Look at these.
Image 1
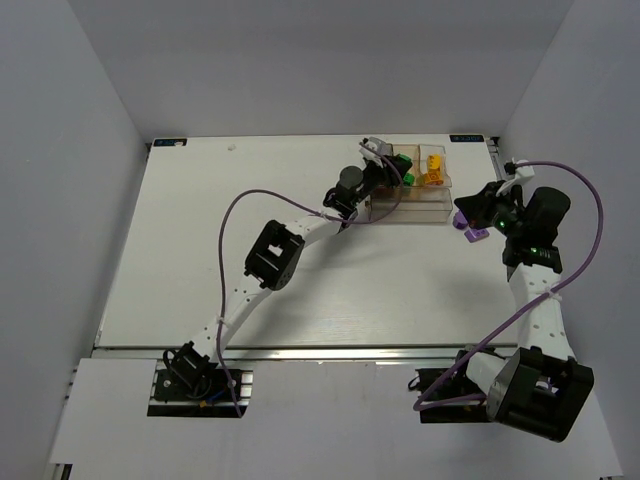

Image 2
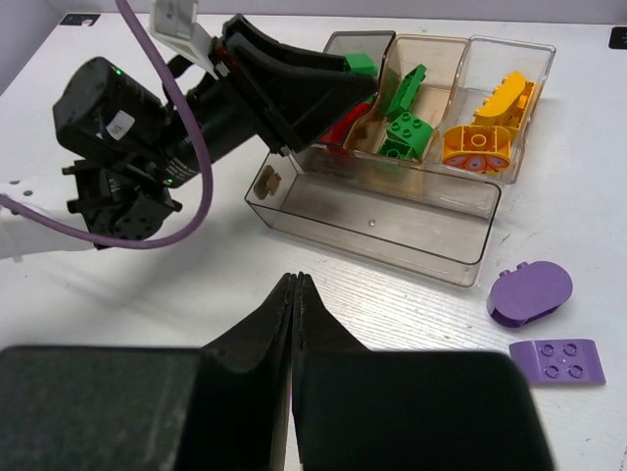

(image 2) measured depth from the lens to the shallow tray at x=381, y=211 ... 410 mm
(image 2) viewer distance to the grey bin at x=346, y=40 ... 452 mm
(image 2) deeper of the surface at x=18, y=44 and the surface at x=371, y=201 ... The surface at x=18, y=44
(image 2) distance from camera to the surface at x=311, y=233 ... 417 mm
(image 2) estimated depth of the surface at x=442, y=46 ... 407 mm
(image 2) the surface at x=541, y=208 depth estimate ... 365 mm
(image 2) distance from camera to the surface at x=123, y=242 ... 339 mm
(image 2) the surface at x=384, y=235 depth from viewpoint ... 397 mm
